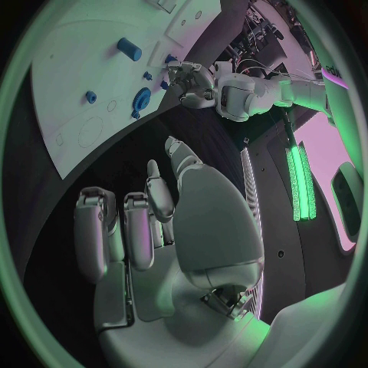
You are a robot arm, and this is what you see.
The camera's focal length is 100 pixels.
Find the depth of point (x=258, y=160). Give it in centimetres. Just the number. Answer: 183.9
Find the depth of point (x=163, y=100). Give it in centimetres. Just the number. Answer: 38.9
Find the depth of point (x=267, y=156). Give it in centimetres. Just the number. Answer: 165.4
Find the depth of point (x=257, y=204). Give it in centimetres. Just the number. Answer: 136.1
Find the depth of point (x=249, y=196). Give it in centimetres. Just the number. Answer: 159.6
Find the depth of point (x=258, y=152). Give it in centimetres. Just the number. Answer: 195.6
